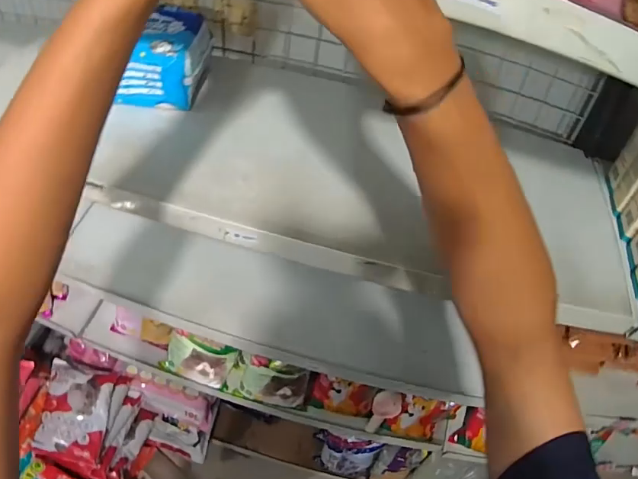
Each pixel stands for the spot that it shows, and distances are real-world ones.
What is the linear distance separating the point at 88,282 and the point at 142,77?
0.380m

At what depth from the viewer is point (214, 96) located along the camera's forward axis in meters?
0.627

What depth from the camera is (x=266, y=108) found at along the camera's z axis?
0.622m

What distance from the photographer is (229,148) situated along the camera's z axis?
0.559 meters

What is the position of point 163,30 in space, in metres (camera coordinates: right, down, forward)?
(-0.193, -0.270, 0.537)

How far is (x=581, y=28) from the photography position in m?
0.276

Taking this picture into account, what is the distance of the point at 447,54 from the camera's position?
22.3cm

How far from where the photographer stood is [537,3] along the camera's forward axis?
0.269 m

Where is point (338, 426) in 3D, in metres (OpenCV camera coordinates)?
(0.067, 0.421, 1.007)

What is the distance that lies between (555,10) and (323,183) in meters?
0.332

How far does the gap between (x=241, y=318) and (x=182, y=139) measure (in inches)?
13.27

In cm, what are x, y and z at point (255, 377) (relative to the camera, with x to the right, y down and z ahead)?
(-11.4, 27.9, 91.7)

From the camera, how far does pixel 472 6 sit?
27.8cm

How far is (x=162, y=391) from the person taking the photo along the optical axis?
1.250m

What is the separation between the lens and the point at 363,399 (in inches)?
37.40
